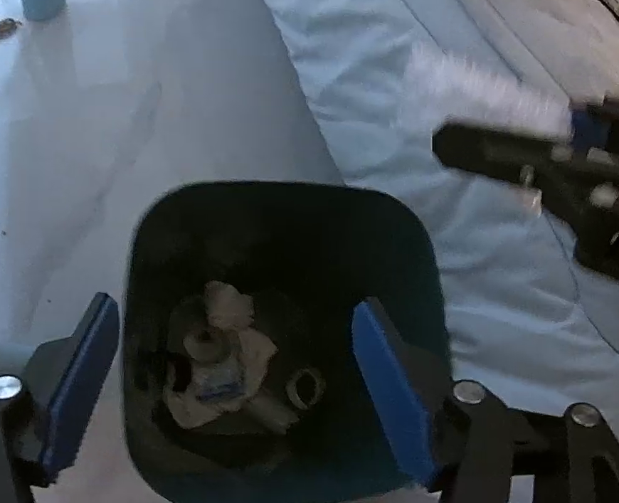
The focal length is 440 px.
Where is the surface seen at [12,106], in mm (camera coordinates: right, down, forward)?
(-458, -217, 537)

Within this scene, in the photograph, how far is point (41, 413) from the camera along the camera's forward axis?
68mm

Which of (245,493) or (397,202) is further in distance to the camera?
(397,202)

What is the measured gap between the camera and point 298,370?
529mm

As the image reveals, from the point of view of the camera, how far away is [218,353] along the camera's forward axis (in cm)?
49.7

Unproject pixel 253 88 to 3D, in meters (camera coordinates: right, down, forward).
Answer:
(-0.086, -0.261, 0.665)

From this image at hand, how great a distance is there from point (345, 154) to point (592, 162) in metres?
0.315

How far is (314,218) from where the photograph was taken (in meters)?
0.356

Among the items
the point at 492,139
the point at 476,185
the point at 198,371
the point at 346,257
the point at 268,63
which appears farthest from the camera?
the point at 268,63

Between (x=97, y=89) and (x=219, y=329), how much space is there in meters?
0.418

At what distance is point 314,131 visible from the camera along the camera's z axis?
0.669 meters

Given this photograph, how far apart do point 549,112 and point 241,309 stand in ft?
1.392

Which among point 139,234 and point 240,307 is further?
point 240,307

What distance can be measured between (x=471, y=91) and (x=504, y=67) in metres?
0.126

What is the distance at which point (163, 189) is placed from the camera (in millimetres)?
571

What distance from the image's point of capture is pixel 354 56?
343 millimetres

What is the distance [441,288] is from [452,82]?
20.1cm

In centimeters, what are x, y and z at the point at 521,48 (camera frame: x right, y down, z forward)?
(13.3, -11.4, 22.1)

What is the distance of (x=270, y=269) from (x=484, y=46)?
329mm

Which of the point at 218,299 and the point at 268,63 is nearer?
the point at 218,299

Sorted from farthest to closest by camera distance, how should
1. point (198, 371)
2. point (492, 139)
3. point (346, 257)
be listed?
1. point (198, 371)
2. point (346, 257)
3. point (492, 139)

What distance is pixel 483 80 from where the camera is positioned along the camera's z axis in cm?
13.5

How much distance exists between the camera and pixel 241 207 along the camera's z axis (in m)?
0.316
